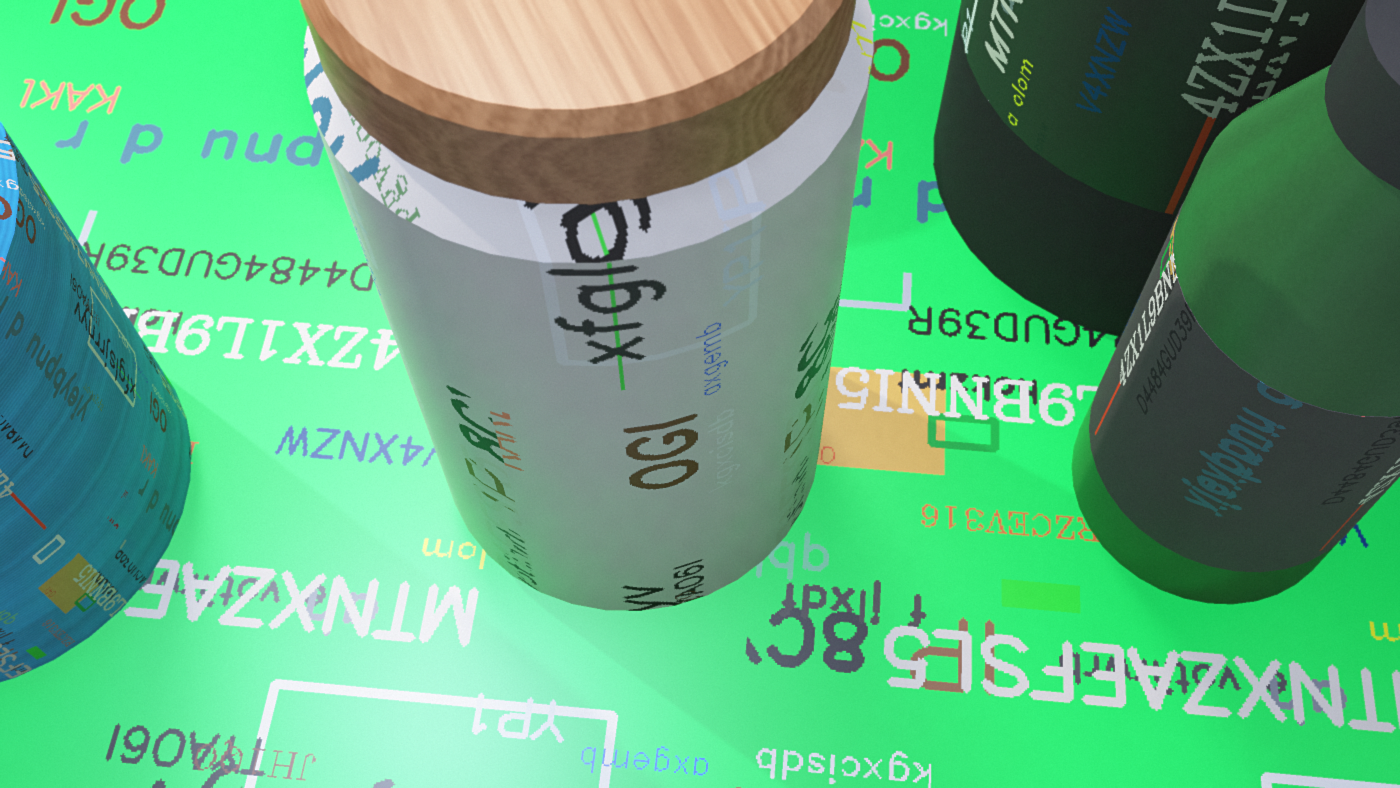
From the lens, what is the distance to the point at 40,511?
221 millimetres

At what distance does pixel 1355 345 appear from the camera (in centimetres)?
18.7

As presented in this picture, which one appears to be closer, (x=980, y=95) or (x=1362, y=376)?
(x=1362, y=376)

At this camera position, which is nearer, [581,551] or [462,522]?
[581,551]

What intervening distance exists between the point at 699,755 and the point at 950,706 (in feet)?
0.144

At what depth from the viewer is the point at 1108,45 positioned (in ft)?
0.746

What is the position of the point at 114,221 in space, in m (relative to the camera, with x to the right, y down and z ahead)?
(-0.121, -0.036, 0.301)

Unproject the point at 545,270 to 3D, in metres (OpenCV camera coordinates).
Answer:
(-0.017, -0.014, 0.162)

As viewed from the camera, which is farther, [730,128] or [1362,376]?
[1362,376]

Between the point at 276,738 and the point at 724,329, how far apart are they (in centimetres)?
12.1

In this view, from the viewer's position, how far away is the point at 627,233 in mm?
160

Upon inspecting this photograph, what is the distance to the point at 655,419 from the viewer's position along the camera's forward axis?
0.193m

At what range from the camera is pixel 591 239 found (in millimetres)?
160

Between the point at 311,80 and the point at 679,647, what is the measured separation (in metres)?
0.124

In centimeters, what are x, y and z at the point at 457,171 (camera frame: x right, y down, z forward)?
(-2.6, -2.4, 15.5)

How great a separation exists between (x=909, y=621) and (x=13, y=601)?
0.485ft

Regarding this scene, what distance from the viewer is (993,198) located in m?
0.278

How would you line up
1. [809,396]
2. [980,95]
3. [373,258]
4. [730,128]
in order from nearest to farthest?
[730,128] → [373,258] → [809,396] → [980,95]

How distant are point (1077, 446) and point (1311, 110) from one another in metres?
0.096

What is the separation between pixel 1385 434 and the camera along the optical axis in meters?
0.202

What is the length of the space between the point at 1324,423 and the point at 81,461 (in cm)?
18.3

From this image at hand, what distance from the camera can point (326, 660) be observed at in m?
0.254

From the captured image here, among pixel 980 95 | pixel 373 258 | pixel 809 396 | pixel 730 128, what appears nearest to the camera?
pixel 730 128
